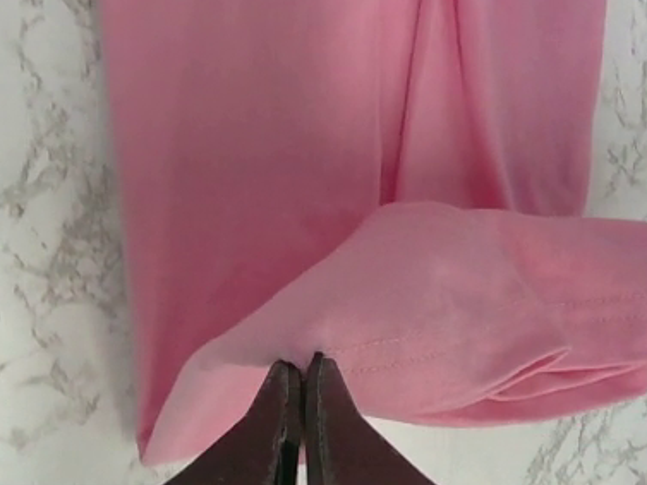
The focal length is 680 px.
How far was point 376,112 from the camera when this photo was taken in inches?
11.34

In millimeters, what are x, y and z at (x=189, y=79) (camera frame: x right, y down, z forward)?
(-51, -61, 258)

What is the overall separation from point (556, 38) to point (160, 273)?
21.2cm

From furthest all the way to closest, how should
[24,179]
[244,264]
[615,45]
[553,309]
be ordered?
[615,45] > [244,264] > [24,179] > [553,309]

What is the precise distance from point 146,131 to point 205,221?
41mm

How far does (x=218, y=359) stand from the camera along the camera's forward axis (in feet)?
0.592

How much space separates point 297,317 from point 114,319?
0.129m

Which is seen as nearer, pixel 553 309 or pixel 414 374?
pixel 414 374

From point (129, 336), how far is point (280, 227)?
0.075m

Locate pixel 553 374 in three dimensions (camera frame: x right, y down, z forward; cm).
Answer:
(7.4, 4.3, 21.4)

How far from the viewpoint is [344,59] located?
11.03 inches

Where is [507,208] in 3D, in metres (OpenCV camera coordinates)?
(0.083, -0.015, 0.310)

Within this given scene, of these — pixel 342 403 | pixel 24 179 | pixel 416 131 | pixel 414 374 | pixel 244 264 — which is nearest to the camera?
pixel 342 403

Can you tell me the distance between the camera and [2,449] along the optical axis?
0.254 meters

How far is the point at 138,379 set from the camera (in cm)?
27.1

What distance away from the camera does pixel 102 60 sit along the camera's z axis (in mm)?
245

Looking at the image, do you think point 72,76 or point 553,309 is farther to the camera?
point 72,76

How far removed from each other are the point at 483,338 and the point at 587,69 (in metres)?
0.203

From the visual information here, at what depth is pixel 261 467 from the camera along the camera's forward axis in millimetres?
84

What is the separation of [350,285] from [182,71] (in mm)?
130

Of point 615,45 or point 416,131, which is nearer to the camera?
point 416,131

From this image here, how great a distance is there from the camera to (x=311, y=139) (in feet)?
0.911

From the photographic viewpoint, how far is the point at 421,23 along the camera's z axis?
0.289m
